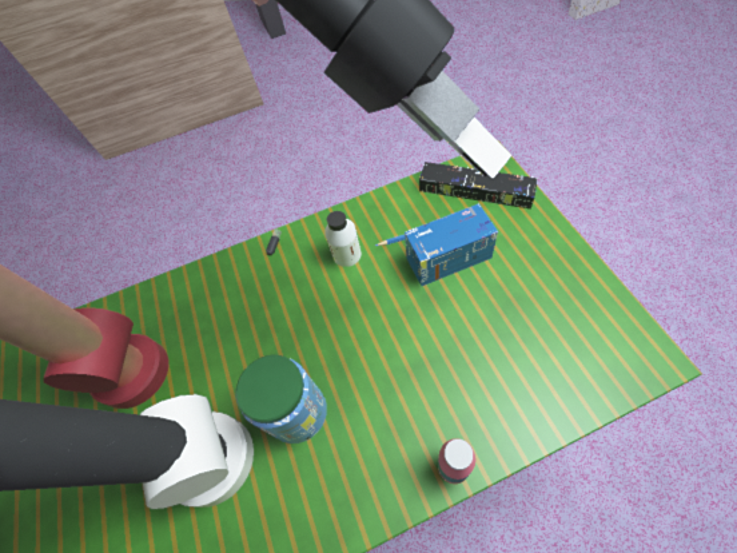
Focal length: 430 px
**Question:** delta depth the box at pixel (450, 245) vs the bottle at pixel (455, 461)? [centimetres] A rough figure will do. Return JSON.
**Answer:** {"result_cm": 18}

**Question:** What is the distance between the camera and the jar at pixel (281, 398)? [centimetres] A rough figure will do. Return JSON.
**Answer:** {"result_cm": 49}

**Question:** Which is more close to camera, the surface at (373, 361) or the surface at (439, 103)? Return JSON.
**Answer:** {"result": "surface at (439, 103)"}

